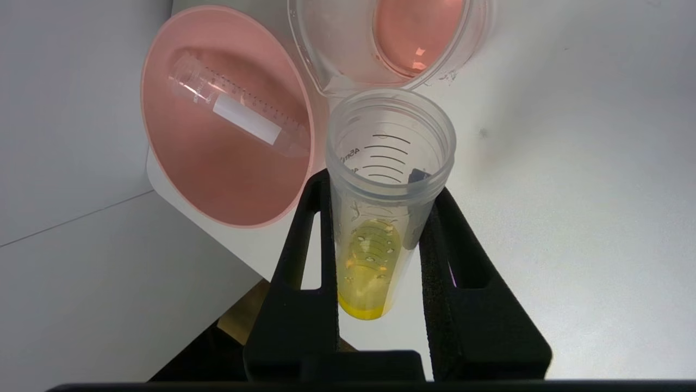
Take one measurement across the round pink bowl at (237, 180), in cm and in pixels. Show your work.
Physical size ≈ 13.2 cm
Edges: (163, 170), (292, 62)
Apparent size = √((292 − 163)² + (170 − 62)²) = 168 px
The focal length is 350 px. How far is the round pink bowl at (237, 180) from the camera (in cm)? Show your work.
Depth = focal length × physical size ÷ apparent size = 350 × 13.2 ÷ 168 = 27.5 cm
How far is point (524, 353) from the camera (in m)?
0.06
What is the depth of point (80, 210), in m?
0.35
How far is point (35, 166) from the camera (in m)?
0.29
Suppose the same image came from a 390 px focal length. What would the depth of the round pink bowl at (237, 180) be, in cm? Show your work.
Depth = focal length × physical size ÷ apparent size = 390 × 13.2 ÷ 168 = 30.6 cm
